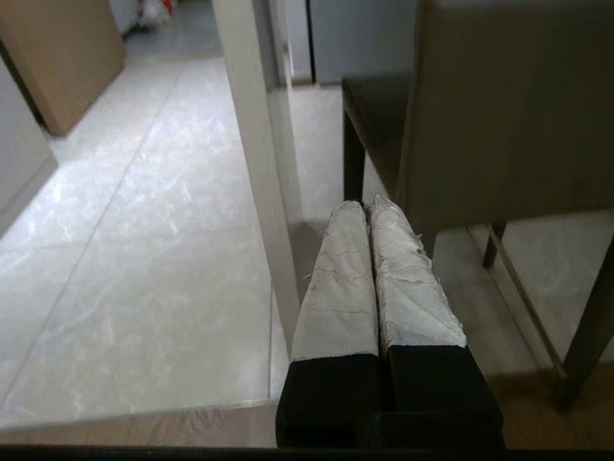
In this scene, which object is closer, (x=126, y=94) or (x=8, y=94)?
(x=8, y=94)

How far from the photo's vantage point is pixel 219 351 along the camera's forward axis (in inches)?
40.24

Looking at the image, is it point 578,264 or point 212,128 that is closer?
point 578,264

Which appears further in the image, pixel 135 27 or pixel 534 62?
pixel 135 27

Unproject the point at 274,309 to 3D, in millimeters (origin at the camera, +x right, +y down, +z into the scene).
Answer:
(-84, 210, 1107)

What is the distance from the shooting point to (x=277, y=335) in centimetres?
104.3

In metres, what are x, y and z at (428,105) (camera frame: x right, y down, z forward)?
(0.112, -0.114, 0.378)

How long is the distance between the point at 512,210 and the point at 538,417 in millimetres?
599

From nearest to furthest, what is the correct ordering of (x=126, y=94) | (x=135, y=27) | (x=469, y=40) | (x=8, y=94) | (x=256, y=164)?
1. (x=469, y=40)
2. (x=256, y=164)
3. (x=8, y=94)
4. (x=126, y=94)
5. (x=135, y=27)

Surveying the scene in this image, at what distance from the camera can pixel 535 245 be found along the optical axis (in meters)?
1.202

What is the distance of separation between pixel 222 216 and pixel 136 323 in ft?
1.543

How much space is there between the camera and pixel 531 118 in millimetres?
389

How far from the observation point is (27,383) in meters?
1.006

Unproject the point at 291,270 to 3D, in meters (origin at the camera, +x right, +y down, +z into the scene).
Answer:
(-0.024, 0.065, 0.678)

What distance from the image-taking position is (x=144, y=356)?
3.378 feet

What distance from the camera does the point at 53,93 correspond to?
1.981 m

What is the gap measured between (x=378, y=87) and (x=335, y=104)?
1.375 m

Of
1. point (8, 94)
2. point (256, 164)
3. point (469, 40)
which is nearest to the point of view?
point (469, 40)

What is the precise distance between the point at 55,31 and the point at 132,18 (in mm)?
1545

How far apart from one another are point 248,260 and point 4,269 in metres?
0.768

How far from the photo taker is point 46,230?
57.59 inches

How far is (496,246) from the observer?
106.3 centimetres

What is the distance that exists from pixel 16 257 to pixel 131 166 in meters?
0.564
